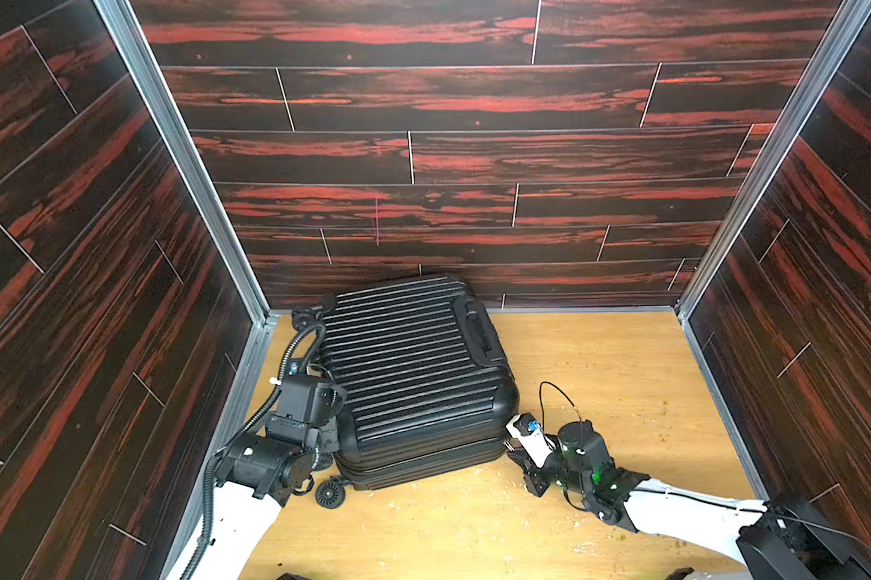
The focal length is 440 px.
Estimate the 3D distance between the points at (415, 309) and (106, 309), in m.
0.530
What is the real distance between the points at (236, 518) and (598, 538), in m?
0.666
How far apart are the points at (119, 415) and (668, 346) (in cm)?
121.0
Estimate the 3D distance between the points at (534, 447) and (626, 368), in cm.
46.8
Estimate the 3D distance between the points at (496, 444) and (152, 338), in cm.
67.9
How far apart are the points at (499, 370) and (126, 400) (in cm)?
66.0
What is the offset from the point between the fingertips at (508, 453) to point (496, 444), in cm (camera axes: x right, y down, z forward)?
-2.4, -2.0, -1.4
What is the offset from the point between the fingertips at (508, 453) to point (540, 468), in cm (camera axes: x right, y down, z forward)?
4.4, 0.4, -10.0
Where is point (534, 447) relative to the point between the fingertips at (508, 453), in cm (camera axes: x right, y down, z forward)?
3.2, -3.3, -10.8
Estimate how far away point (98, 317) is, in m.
0.699
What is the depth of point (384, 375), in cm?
81.8
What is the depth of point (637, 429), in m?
0.996
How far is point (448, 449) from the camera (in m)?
0.828
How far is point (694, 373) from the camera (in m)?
1.105
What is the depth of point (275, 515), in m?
0.486
